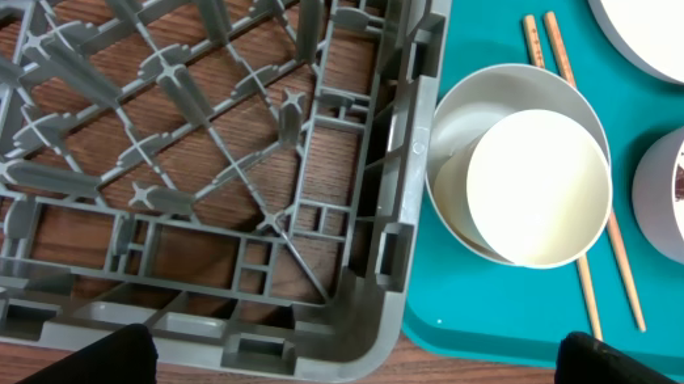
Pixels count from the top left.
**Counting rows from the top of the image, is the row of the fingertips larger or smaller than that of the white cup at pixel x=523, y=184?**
Larger

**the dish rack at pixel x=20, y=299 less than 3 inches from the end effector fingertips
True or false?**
False

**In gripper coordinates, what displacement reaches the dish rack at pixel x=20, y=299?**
Left by 5.5 inches, then down by 1.7 inches, then forward by 2.6 inches

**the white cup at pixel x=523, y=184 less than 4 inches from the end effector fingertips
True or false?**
False

